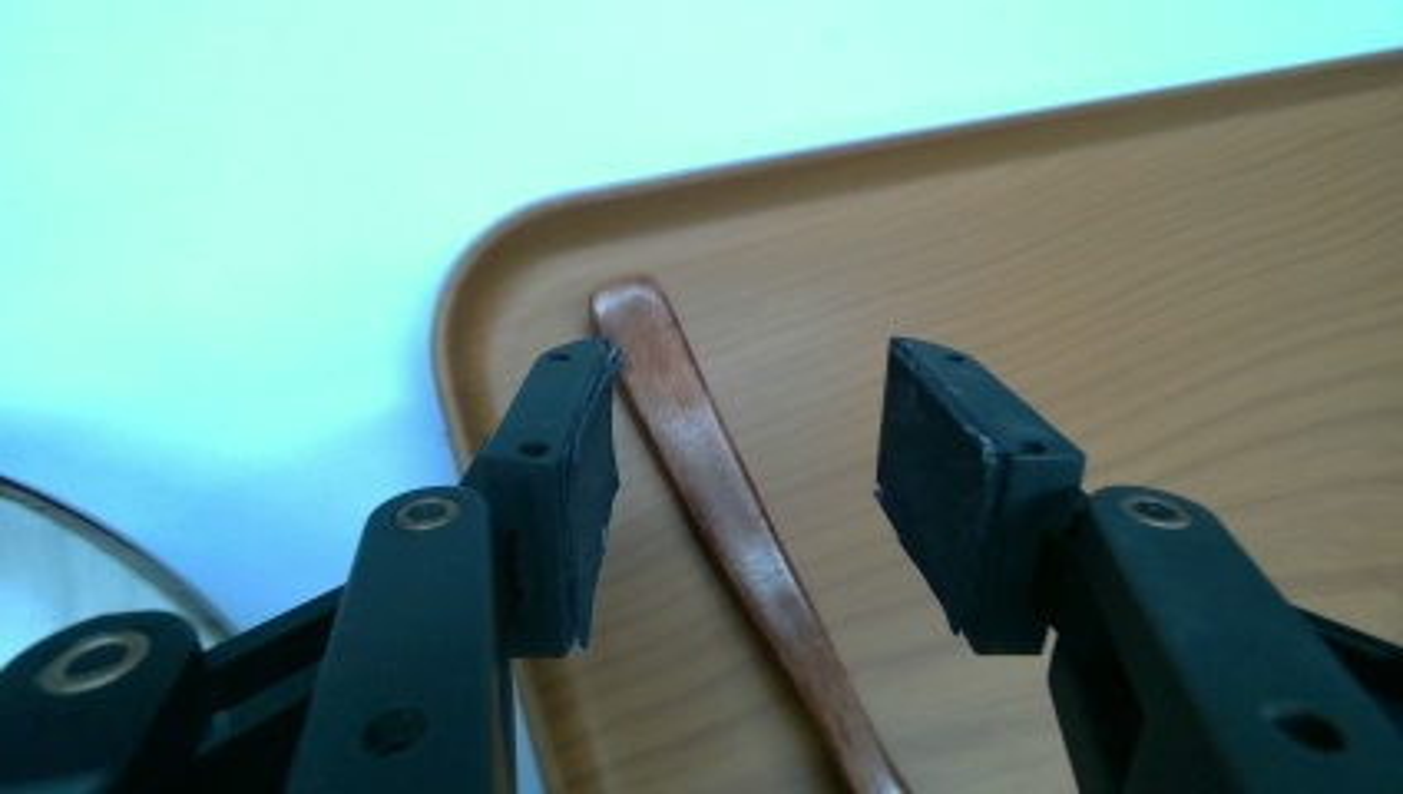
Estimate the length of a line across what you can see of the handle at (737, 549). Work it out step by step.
Physical size ~ 1.3 cm
Edges: (715, 561), (774, 531)
Apparent size = sqrt((774 - 715)**2 + (561 - 531)**2) = 66 px
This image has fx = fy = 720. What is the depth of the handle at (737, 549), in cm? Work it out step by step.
Distance from the camera = focal length * physical size / apparent size = 720 * 1.3 / 66 = 14.2 cm
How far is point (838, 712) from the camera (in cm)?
12.8
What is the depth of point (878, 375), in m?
0.16
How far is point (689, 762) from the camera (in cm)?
12.1
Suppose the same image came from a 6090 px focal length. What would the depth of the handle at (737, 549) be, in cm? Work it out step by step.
Distance from the camera = focal length * physical size / apparent size = 6090 * 1.3 / 66 = 120.0 cm
